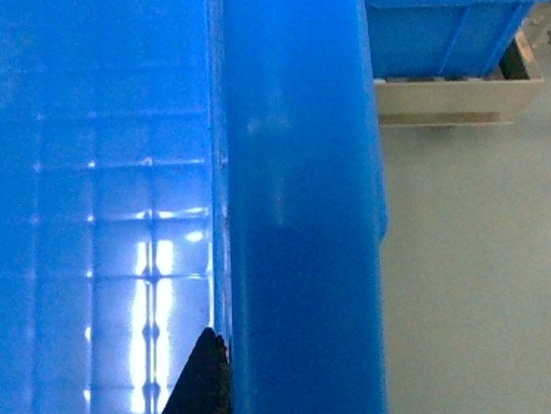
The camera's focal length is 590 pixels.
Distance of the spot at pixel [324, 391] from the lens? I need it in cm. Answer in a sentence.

I'd say 6.4 cm.

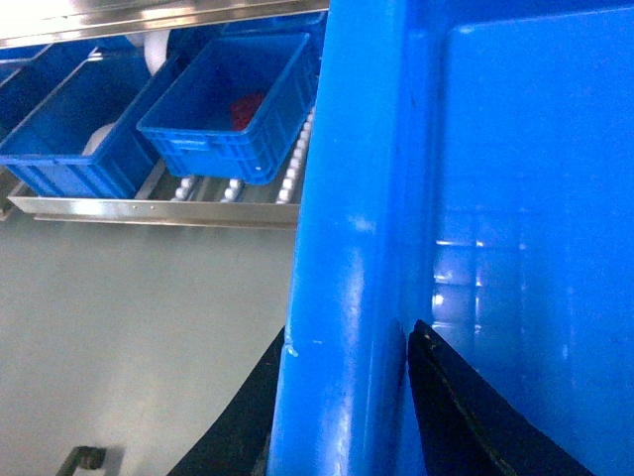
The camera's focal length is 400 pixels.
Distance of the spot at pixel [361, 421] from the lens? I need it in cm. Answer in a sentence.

I'd say 6.9 cm.

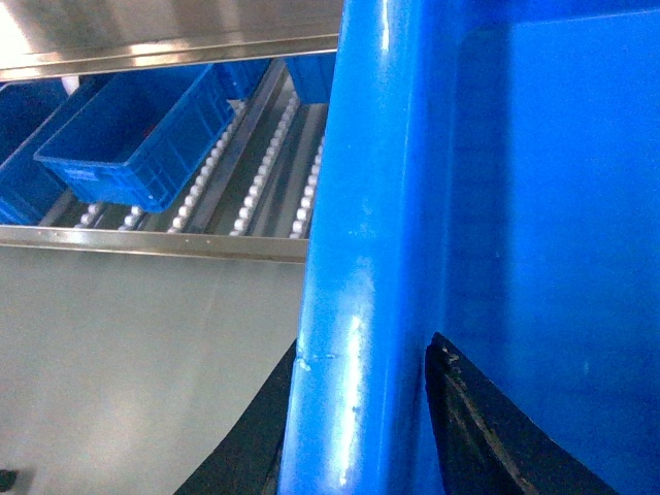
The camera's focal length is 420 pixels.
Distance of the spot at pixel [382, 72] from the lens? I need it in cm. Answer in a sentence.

I'd say 8.2 cm.

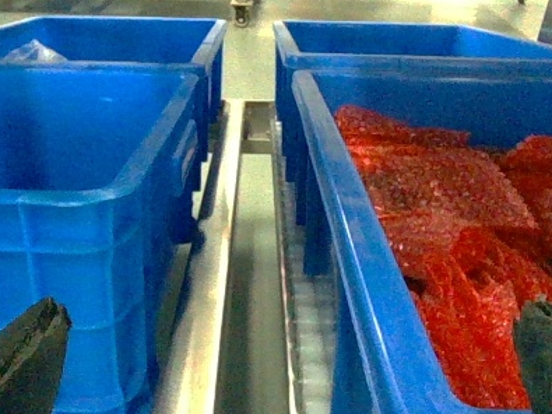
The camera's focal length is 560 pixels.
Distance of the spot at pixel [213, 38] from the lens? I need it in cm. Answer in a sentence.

I'd say 75.7 cm.

